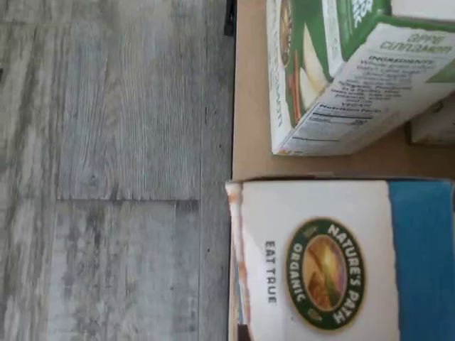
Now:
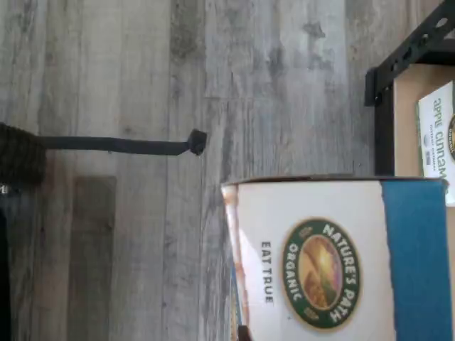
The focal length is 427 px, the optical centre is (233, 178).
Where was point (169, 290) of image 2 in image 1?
out of view
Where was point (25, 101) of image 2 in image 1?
out of view
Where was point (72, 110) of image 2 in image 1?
out of view
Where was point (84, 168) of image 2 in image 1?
out of view
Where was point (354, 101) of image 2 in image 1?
[211, 28]
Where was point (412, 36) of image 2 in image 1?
out of view
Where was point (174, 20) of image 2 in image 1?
out of view
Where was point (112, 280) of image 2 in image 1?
out of view
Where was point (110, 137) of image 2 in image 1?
out of view
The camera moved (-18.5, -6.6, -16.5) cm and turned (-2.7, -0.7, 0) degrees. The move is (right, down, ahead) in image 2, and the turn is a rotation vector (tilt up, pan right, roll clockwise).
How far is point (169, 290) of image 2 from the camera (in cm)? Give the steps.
In image 1: out of view, so can't triangulate
Depth: about 55.3 cm
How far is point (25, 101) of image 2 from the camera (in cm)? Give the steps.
In image 1: out of view, so can't triangulate
Depth: about 58.1 cm
